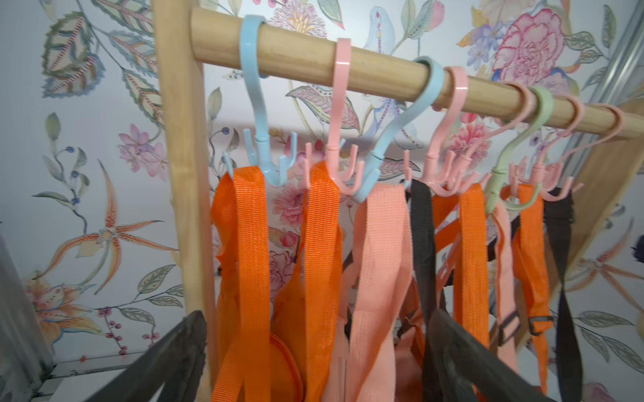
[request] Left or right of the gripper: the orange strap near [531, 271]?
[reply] right
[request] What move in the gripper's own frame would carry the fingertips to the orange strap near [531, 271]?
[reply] right: 26.0 cm / down: 11.4 cm / forward: 14.5 cm
